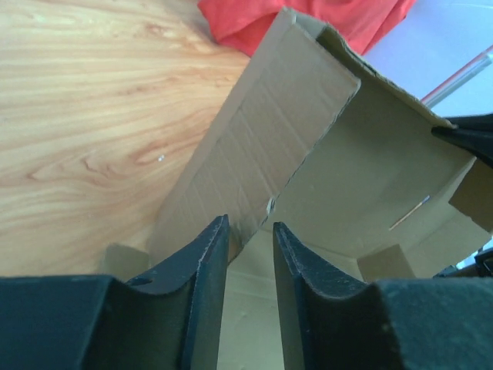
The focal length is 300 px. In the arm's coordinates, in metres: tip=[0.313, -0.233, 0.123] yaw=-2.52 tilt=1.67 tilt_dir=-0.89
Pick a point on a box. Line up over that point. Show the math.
Box: pixel (303, 105)
Where the gripper would land: (249, 225)
Error right in the image ≈ -0.006 m (measured in the arm's xy plane; from this camera angle, the point appears right of the landing spot)
Error up in the image ≈ 0.028 m
Image right, in the arm's axes = (cos(yaw), sin(yaw)) = (cos(-2.52), sin(-2.52)) = (-0.813, -0.582)
Image up, in the arm's axes = (-sin(yaw), cos(yaw)) = (0.582, -0.813)
Move = error right × image right + error up × image up = -0.006 × (-0.813, -0.582) + 0.028 × (0.582, -0.813) = (0.021, -0.019) m
Target = tip + move = (0.313, -0.233) + (0.021, -0.019) = (0.334, -0.252) m
Length of the move = √(0.021² + (-0.019)²) = 0.028 m
Lined up to begin with (within 0.02 m)? 0.028 ≥ 0.02, so no
